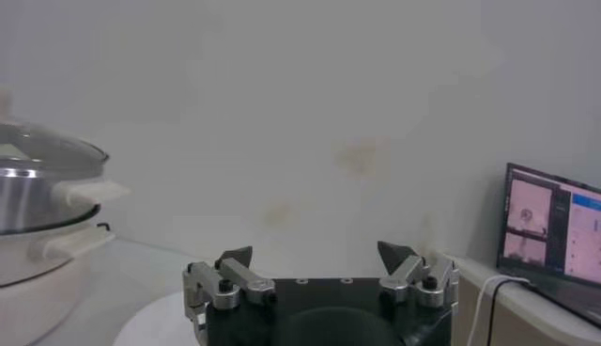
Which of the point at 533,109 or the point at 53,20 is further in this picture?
the point at 533,109

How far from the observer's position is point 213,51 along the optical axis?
0.70 meters

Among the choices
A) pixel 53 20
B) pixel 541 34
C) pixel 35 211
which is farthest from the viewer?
pixel 541 34

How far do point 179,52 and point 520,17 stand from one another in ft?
2.70

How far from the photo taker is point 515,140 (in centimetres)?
76.2

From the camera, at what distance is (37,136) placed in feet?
1.52

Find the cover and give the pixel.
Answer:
(38,150)

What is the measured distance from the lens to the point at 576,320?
18.77 inches

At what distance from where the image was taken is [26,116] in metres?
0.67

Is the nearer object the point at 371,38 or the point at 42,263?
the point at 42,263

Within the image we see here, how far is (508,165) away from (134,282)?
830mm

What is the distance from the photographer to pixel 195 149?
71.2 centimetres

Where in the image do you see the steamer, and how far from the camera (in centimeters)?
(28, 203), 30.1 centimeters

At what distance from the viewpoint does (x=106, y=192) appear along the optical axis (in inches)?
14.32

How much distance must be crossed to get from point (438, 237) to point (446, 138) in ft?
0.79

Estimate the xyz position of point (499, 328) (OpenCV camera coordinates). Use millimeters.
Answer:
(337, 257, 526)

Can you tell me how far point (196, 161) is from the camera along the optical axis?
0.71m

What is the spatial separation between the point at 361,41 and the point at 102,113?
0.61m

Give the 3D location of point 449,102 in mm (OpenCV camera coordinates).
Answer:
(356, -186, 748)
